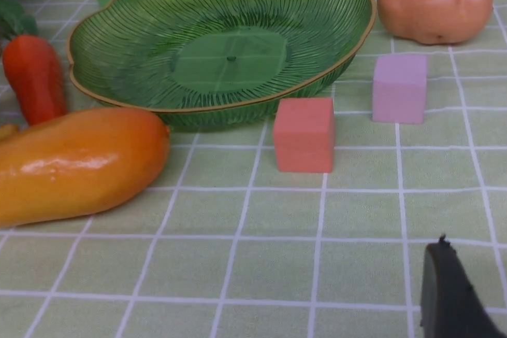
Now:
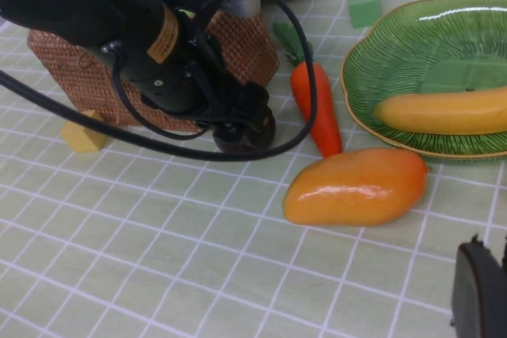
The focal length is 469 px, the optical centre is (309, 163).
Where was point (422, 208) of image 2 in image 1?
[172, 183]
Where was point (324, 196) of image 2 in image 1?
[11, 174]
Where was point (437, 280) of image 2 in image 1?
[184, 265]
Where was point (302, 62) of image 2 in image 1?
[20, 35]
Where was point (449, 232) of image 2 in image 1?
[203, 205]
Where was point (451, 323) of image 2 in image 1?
[198, 313]
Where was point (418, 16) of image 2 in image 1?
out of view
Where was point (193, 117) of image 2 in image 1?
moved
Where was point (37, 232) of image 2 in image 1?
out of view
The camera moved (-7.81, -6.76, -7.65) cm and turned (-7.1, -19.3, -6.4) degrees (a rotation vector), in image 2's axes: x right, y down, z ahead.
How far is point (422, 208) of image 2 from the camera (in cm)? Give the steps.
Match in image 1: (172, 183)
Lens distortion: small
With the camera's turn undone = (172, 183) rotated by (7.1, 19.3, 6.4) degrees = (335, 119)
Disparity in y = 119 - 208 = -89 px
Pixels from centre = 119 - 163 = -44 px
Depth = (focal length * move down - pixels from centre * move ahead) / disparity = (469 * (-6.76) - (-44) * (-7.65)) / (-89) = (-3170.44 - 336.6) / (-89) = -3507.04 / (-89) = 39.4 cm
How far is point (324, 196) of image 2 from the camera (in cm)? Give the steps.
Match in image 1: (11, 174)
Lens distortion: small
With the camera's turn undone = (11, 174) rotated by (7.1, 19.3, 6.4) degrees = (202, 97)
Disparity in x = 202 - 324 = -122 px
Pixels from centre = 202 - 309 = -107 px
Depth = (focal length * move right - pixels from centre * move ahead) / disparity = (469 * (-7.81) - (-107) * (-7.65)) / (-122) = (-3662.89 - 818.55) / (-122) = -4481.44 / (-122) = 36.7 cm
